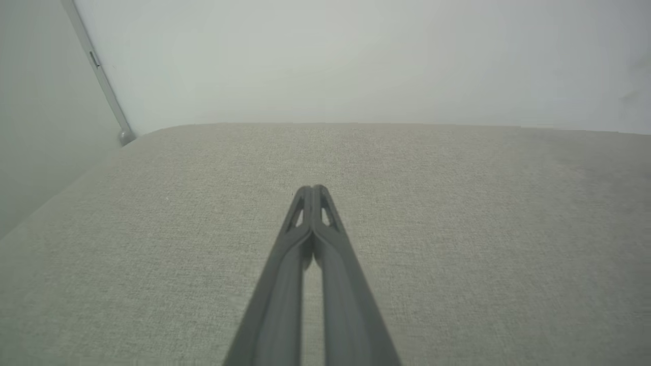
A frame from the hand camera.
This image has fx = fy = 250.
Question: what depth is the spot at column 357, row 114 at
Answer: Roughly 67.3 centimeters.

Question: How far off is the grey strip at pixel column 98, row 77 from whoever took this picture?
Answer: The depth is 65.0 centimeters.

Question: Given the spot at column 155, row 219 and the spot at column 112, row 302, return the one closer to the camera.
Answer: The spot at column 112, row 302 is closer to the camera.

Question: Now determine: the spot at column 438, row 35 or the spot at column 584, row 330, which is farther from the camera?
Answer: The more distant is the spot at column 438, row 35.

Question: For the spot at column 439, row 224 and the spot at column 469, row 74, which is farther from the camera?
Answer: The spot at column 469, row 74 is the more distant one.

